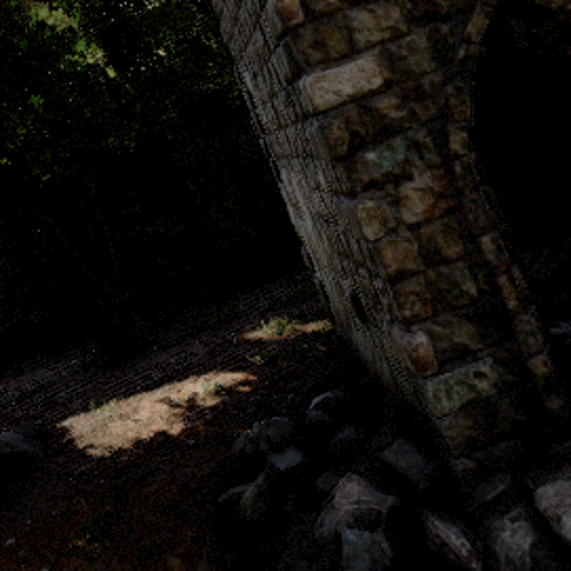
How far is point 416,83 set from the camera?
20.1ft

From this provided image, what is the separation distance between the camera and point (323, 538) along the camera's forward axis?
7057 millimetres

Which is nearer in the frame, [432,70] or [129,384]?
[432,70]

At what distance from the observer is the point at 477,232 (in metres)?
6.38

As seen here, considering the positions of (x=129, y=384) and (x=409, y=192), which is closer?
(x=409, y=192)

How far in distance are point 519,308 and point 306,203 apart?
11.8ft

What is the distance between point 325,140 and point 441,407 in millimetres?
2600

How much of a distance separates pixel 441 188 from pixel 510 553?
296cm

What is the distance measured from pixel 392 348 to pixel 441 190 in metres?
1.73

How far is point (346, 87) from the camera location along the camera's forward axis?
19.8ft

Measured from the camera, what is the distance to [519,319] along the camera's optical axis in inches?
260

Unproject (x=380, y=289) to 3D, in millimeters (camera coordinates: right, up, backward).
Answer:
(888, 27, -6915)

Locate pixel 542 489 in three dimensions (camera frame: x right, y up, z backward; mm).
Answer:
(2069, -1584, -6451)

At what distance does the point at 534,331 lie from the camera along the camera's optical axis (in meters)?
6.65

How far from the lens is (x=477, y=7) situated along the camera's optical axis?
6.01 meters

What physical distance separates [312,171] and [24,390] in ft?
33.6

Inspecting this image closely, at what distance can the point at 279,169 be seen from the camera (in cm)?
1108

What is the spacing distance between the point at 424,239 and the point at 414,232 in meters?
0.11

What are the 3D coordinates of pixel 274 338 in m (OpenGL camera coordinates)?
(-0.26, -0.87, -13.29)

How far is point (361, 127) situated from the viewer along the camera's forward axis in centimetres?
614
